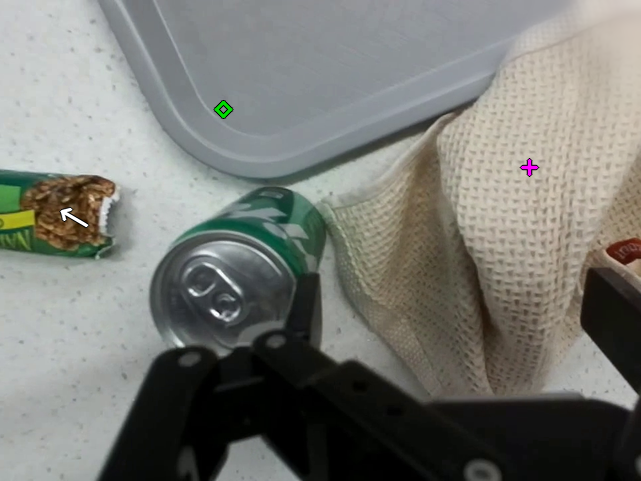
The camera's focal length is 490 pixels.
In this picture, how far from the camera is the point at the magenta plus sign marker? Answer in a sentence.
I'd say 19.1 cm.
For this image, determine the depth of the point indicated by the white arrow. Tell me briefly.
25.9 cm or so.
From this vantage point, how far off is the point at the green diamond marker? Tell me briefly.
Close to 26.0 cm.
